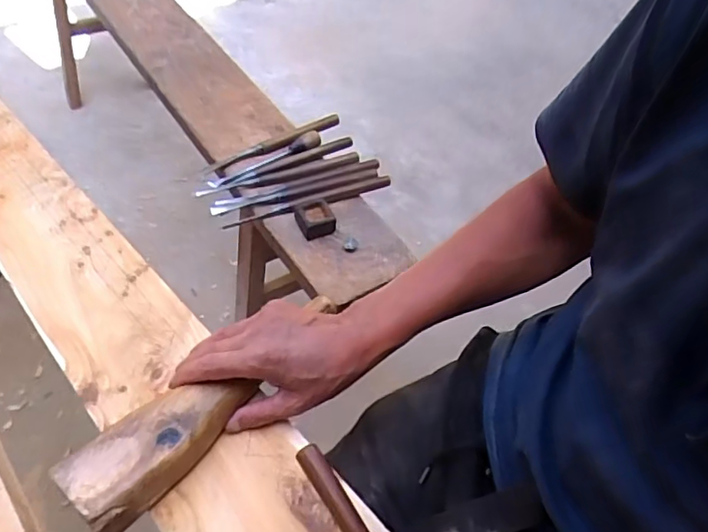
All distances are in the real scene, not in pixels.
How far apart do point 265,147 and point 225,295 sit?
0.49 meters

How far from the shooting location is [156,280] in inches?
23.48

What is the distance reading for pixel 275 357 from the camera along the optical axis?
462mm

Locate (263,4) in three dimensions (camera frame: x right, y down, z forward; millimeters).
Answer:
(-363, -1040, 2255)

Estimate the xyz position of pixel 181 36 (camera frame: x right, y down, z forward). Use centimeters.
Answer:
(-32.7, -43.5, 107.3)

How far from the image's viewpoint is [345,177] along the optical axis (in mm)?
858

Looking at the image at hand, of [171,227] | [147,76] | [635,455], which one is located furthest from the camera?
[171,227]

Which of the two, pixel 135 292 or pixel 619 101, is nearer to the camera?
pixel 619 101

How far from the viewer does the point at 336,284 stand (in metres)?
0.74

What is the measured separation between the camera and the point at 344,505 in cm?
40.0

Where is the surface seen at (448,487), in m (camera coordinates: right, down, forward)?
(0.082, 0.192, 0.491)

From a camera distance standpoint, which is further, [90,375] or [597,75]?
[90,375]

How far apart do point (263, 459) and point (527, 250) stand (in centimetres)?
29.1

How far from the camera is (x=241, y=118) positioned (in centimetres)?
94.1

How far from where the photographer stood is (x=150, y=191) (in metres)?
1.50

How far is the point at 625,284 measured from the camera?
33.5cm

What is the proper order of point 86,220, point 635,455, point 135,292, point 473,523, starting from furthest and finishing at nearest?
point 86,220, point 135,292, point 473,523, point 635,455

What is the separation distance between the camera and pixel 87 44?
5.438ft

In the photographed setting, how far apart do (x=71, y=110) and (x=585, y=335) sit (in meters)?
1.79

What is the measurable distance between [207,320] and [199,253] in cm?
19.9

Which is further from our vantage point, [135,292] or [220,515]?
[135,292]

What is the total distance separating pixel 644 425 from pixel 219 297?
1.08 meters

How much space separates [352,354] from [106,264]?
0.984 feet
